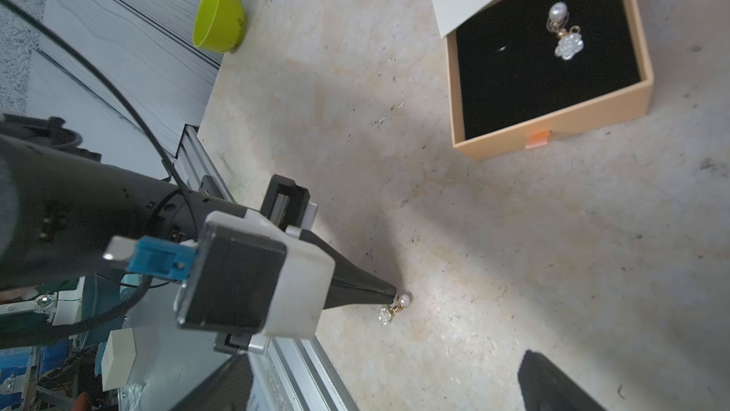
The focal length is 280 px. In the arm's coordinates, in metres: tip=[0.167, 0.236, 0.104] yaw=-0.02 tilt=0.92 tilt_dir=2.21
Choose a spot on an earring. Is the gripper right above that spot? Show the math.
Earring: at (393, 308)
Where the gripper would land: (490, 320)
Offset right in the picture ≈ -0.074 m
Offset up in the picture ≈ 0.000 m
Picture right, in the arm's axes = (cos(yaw), sin(yaw)) = (cos(-0.02), sin(-0.02)) = (1.000, -0.020)
Picture up, in the arm's axes = (-sin(yaw), cos(yaw)) = (0.020, 1.000)
Move = offset right × picture right + offset up × picture up = -0.074 × (1.000, -0.020) + 0.000 × (0.020, 1.000) = (-0.074, 0.001) m
New position = tip + move = (0.167, 0.236) + (-0.074, 0.001) = (0.093, 0.237) m
Distance to move = √((-0.074)² + 0.001²) = 0.074 m
Lined up (within 0.02 m)? 0.074 ≥ 0.02, so no
